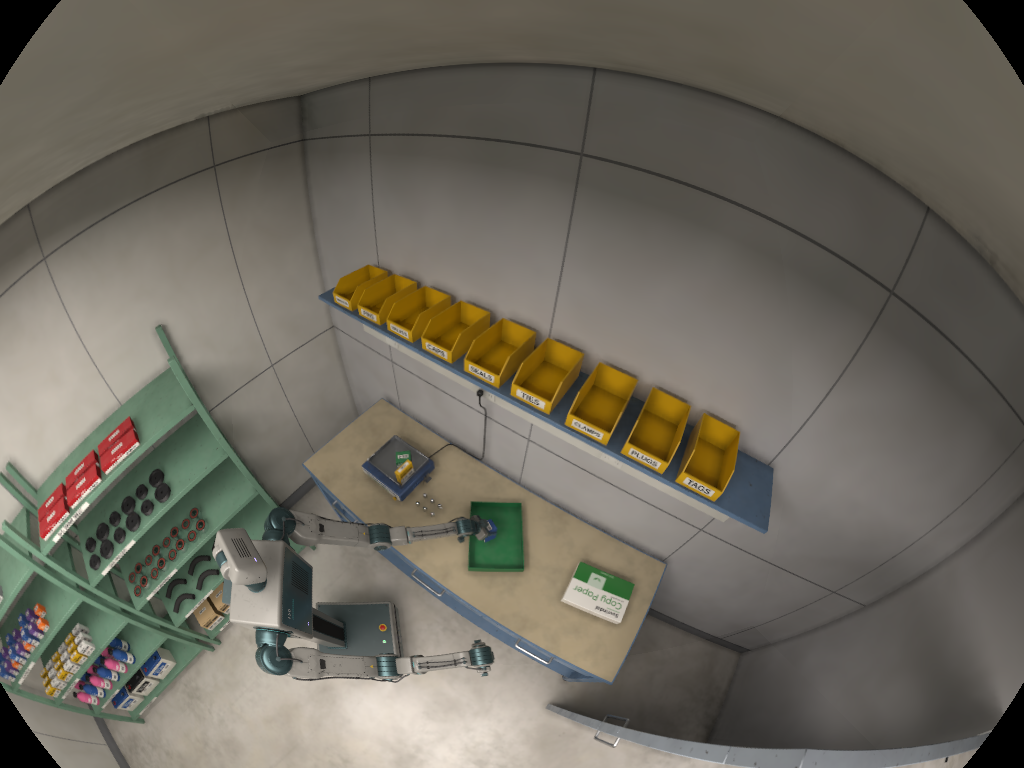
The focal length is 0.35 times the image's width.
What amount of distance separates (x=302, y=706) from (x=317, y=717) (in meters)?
0.125

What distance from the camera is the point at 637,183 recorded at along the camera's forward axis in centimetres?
78.5

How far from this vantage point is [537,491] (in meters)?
1.878

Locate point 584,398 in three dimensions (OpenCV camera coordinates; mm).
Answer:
(235, 47, 1141)

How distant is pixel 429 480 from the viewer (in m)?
1.850

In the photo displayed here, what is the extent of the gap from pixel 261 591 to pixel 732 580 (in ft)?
6.691

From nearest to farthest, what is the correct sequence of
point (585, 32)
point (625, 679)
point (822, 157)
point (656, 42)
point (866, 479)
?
point (656, 42)
point (585, 32)
point (822, 157)
point (866, 479)
point (625, 679)

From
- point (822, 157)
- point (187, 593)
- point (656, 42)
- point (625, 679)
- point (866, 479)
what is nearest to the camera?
point (656, 42)

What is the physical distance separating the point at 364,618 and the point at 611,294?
2181 millimetres

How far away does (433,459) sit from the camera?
195.5cm

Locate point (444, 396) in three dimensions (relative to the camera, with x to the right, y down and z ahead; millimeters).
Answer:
(-354, 66, 1849)

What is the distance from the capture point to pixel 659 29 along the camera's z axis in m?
0.261

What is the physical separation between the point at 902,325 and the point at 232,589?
2.045 metres

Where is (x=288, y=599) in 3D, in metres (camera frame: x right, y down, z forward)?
(-0.686, 0.661, 0.805)

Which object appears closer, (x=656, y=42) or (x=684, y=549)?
(x=656, y=42)

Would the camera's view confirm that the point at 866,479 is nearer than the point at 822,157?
No

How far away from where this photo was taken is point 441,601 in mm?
1948

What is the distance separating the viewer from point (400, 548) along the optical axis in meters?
1.552

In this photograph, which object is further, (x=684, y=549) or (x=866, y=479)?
(x=684, y=549)

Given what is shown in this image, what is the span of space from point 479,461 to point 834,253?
186.6 centimetres

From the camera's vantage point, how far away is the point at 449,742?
4.472 ft

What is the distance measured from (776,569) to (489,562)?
1400mm

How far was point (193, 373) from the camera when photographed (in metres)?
1.361
